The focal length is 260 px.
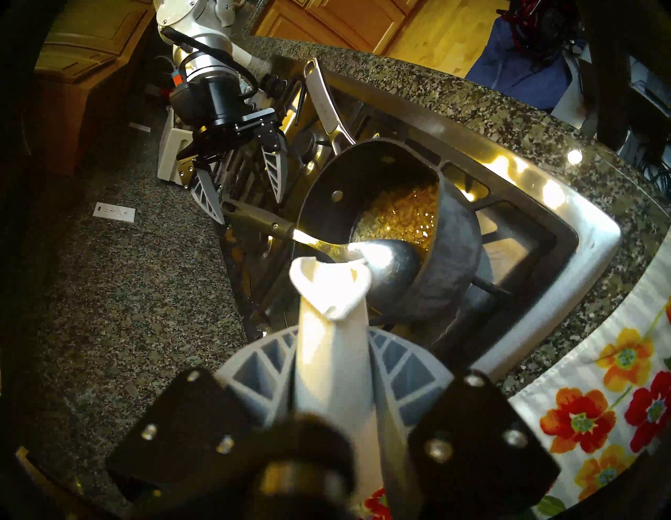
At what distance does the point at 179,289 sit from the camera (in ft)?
1.904

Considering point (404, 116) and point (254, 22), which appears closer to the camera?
point (404, 116)

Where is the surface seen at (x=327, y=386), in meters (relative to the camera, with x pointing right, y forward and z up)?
(-0.002, 0.082, -0.041)

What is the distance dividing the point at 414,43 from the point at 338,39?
483 mm

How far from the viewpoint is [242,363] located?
0.282 ft

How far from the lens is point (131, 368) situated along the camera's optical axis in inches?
15.33

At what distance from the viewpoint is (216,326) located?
0.563 m

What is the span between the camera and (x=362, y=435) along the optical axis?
8.6cm

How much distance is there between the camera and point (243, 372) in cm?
8.4

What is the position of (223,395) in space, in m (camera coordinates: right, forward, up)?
(-0.031, 0.068, -0.038)

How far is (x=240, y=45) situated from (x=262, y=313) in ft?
4.088

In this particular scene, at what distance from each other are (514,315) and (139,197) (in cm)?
97.5

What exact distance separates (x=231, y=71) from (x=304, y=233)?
0.768 ft

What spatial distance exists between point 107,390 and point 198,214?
639mm

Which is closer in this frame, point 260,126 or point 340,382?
point 340,382

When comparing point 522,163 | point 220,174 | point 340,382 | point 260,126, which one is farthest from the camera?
point 220,174

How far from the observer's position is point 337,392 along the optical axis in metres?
0.082

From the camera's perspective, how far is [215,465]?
0.153ft

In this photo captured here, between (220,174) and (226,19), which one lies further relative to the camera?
(220,174)

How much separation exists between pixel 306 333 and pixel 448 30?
1.864 metres

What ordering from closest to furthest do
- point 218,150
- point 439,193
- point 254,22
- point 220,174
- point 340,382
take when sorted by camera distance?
point 340,382, point 439,193, point 218,150, point 220,174, point 254,22

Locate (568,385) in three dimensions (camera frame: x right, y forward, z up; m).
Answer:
(0.190, 0.168, -0.101)

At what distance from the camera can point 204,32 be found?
256 millimetres
